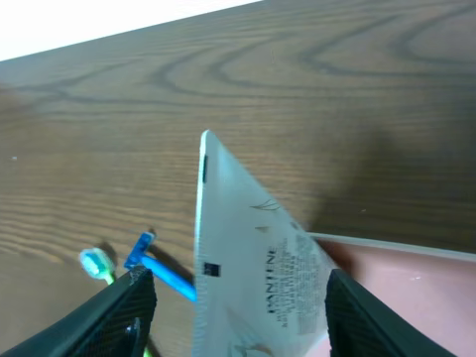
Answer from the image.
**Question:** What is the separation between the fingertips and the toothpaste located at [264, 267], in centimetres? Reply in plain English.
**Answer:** The Euclidean distance from the gripper fingertips to the toothpaste located at [264, 267] is 1.2 centimetres.

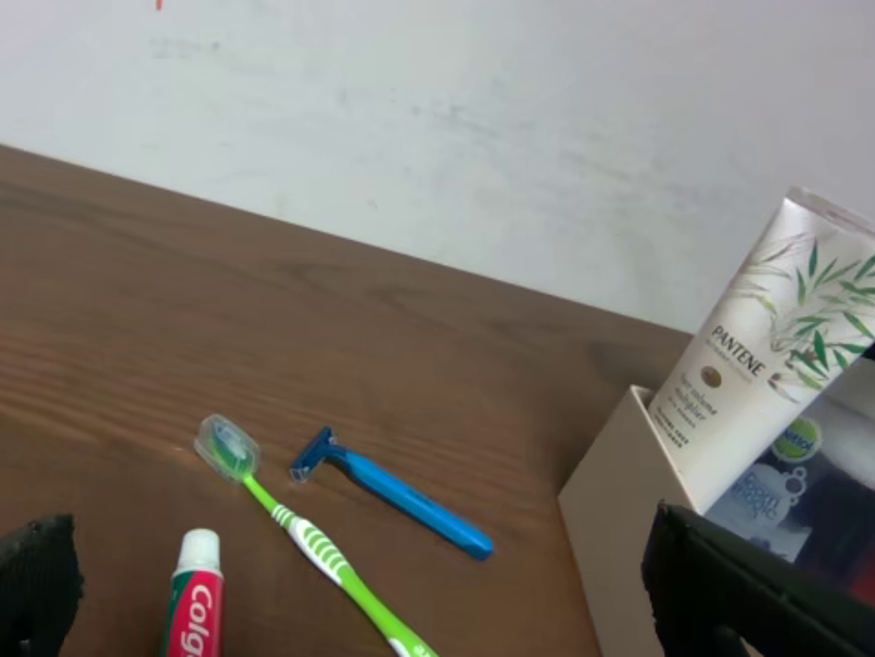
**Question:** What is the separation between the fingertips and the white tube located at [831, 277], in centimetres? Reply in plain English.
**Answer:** The Euclidean distance from the gripper fingertips to the white tube located at [831, 277] is 24.5 centimetres.

